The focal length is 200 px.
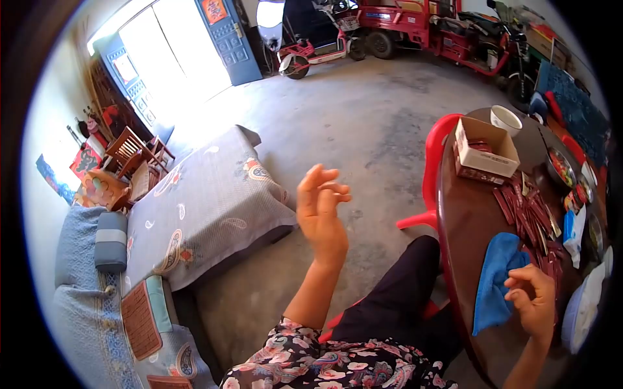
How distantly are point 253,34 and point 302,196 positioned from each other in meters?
2.797

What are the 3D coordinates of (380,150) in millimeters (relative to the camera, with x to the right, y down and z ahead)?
(432, -326, 1325)

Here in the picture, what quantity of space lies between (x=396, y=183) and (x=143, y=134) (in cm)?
285.7

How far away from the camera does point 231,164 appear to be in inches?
38.76

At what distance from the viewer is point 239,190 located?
86.8 cm

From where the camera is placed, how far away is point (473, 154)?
359 mm

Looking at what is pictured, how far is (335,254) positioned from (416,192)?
1003 mm

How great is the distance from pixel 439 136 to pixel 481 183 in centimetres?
23.3

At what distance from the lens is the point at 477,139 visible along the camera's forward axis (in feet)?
1.360

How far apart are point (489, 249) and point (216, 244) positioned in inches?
42.42

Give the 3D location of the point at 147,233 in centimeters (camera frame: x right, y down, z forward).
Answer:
(-117.3, 24.7, 94.9)

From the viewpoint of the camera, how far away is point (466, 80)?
1.636 metres

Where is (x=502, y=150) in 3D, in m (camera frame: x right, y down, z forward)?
(0.538, -0.137, 0.383)

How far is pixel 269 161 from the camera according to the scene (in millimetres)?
1454

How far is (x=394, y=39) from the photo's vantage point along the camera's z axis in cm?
181.4

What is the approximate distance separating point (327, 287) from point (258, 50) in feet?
9.897

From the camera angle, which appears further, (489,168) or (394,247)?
(394,247)

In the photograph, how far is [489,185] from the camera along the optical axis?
38.7cm

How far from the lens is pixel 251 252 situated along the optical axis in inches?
45.83

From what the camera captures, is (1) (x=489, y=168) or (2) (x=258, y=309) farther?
(2) (x=258, y=309)
